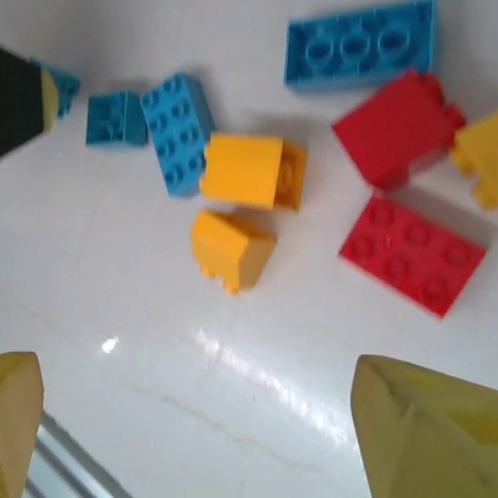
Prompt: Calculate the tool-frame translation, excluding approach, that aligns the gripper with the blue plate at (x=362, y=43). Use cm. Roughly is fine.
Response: Right by 7 centimeters, up by 4 centimeters.

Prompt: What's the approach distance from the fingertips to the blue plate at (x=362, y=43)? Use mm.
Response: About 155 millimeters.

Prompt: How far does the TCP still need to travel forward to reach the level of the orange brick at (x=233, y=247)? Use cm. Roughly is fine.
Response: About 12 centimeters.

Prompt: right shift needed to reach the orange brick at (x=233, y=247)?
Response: Yep.

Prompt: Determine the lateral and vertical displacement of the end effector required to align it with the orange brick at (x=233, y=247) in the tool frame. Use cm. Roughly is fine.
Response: Right by 2 centimeters, down by 5 centimeters.

